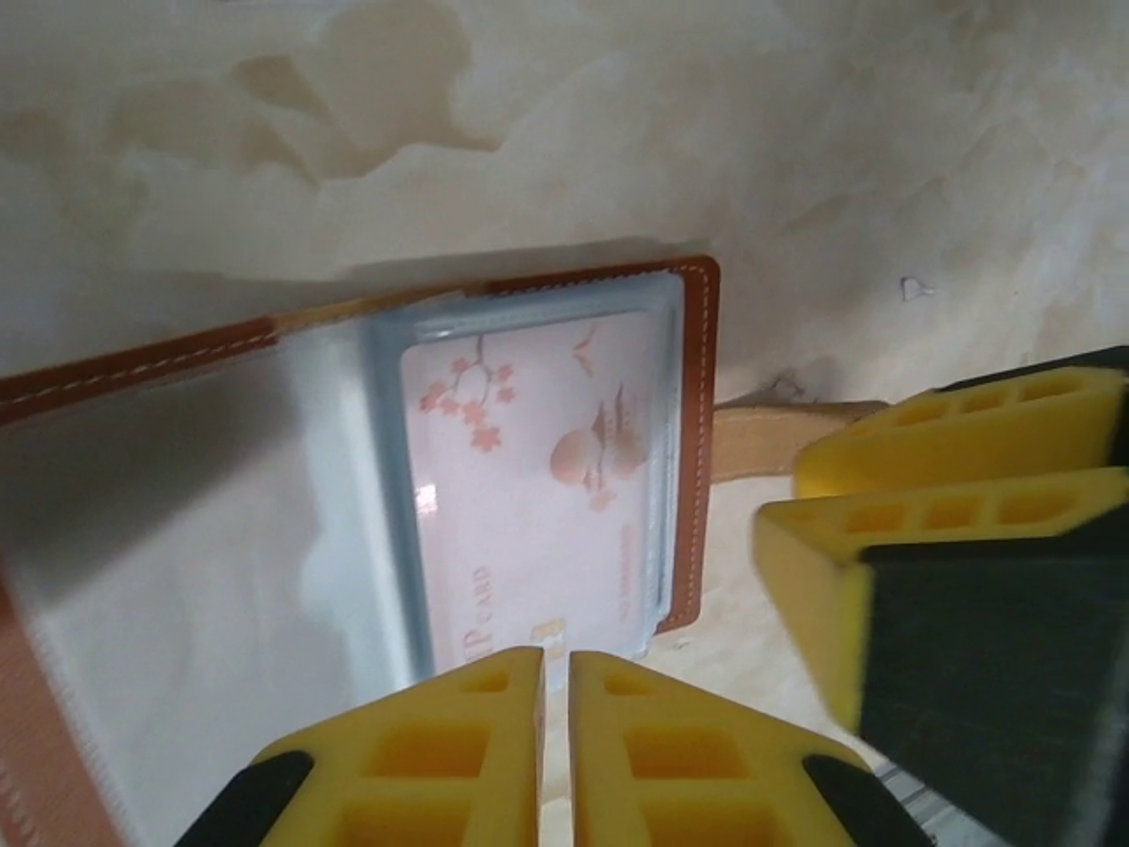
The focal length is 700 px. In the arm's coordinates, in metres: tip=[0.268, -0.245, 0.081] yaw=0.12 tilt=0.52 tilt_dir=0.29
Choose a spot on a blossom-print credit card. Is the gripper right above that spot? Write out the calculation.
Blossom-print credit card: at (531, 427)
Going straight down, the gripper lands at: (426, 518)
Gap right in the picture ~ 0.022 m
Gap up in the picture ~ 0.015 m
Picture right, in the arm's axes = (cos(yaw), sin(yaw)) = (cos(0.12), sin(0.12)) = (0.993, 0.120)
Picture up, in the arm's axes = (-sin(yaw), cos(yaw)) = (-0.120, 0.993)
Move = gap right * picture right + gap up * picture up = 0.022 * (0.993, 0.120) + 0.015 * (-0.120, 0.993) = (0.020, 0.018) m
Target = tip + move = (0.268, -0.245) + (0.020, 0.018) = (0.288, -0.227) m
Distance to move = sqrt(0.020**2 + 0.018**2) = 0.027 m
Lined up (within 0.02 m)? 0.027 >= 0.02, so no
